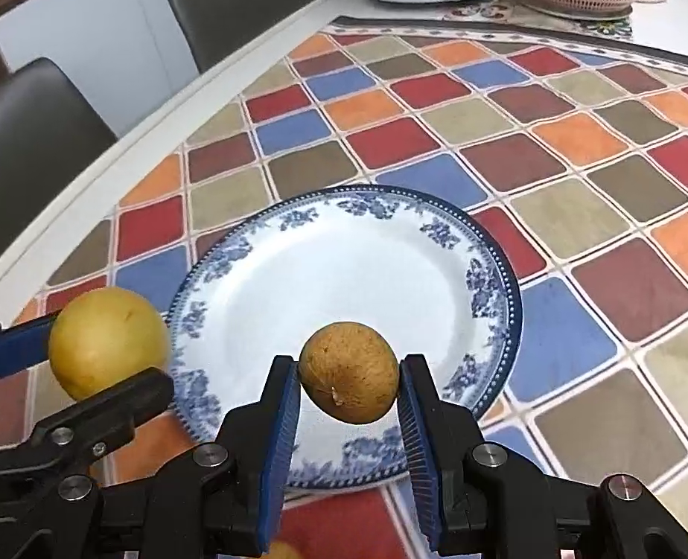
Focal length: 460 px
### Can you tell how far the spot at column 546, row 480 is from the camera?
Measured from the camera, the spot at column 546, row 480 is 7.5 cm away.

### Can you tell how far the spot at column 576, row 411 is from the camera?
Measured from the camera, the spot at column 576, row 411 is 21.1 cm away.

### Can you tell how far the spot at column 205, row 120 is from the camera?
Measured from the camera, the spot at column 205, row 120 is 49.6 cm away.

